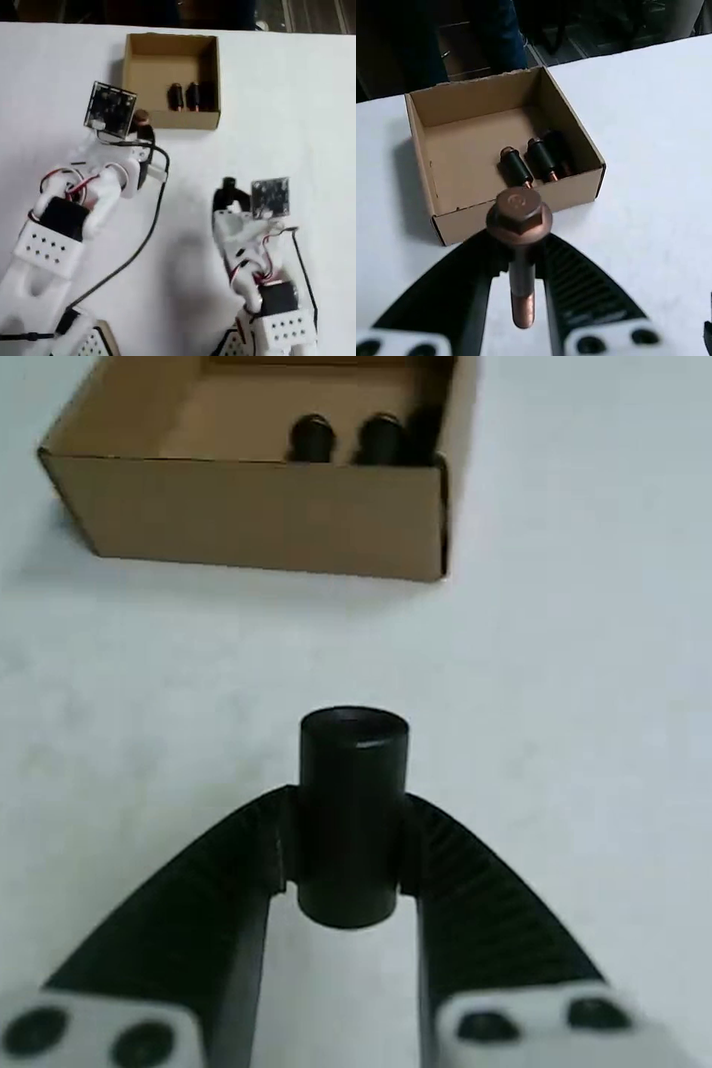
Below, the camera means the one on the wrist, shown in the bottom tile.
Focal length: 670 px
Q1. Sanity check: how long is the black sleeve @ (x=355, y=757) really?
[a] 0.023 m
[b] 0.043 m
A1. [b]

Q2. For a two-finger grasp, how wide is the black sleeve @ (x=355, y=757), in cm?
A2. 1.8 cm

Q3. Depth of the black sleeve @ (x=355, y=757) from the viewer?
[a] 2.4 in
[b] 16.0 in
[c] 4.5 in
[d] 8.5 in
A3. [c]

